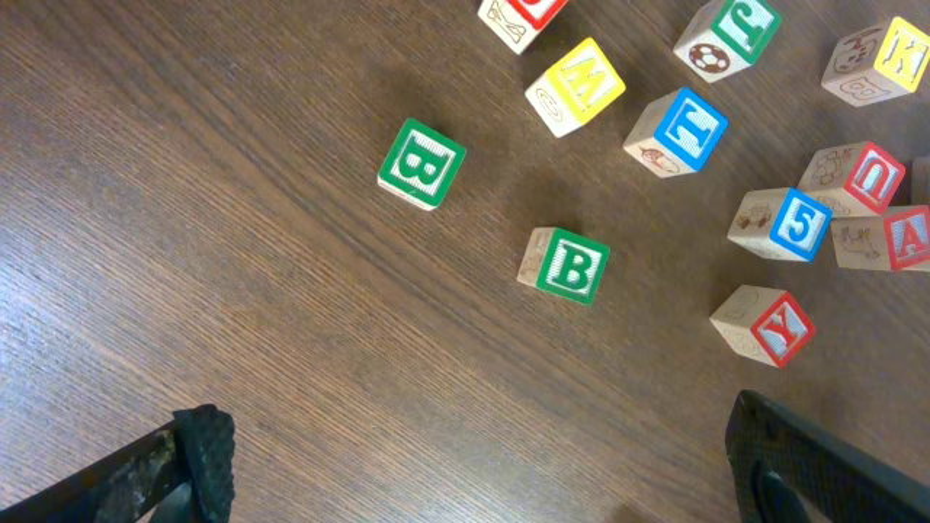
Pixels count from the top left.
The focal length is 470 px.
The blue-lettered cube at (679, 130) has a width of 4 centimetres.
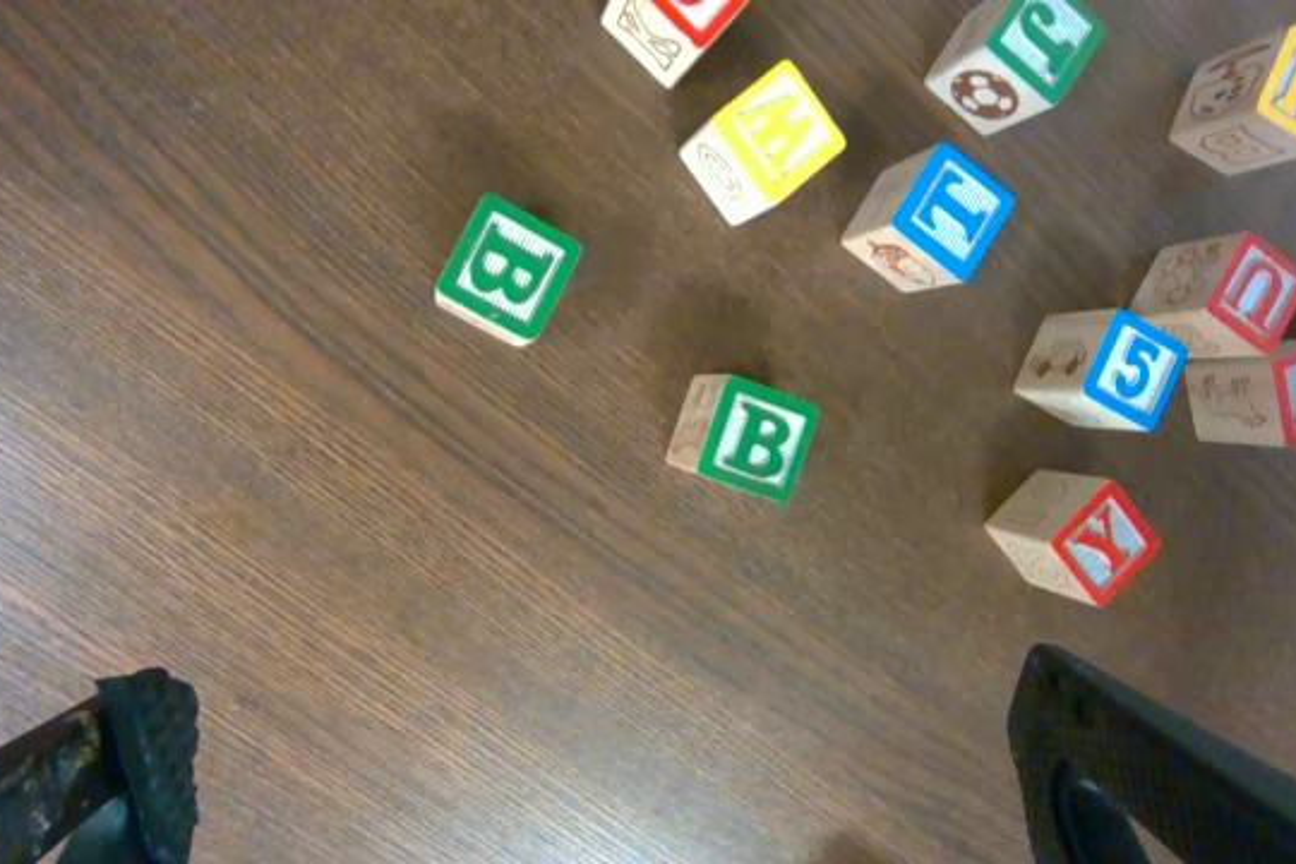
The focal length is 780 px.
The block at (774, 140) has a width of 4 centimetres.
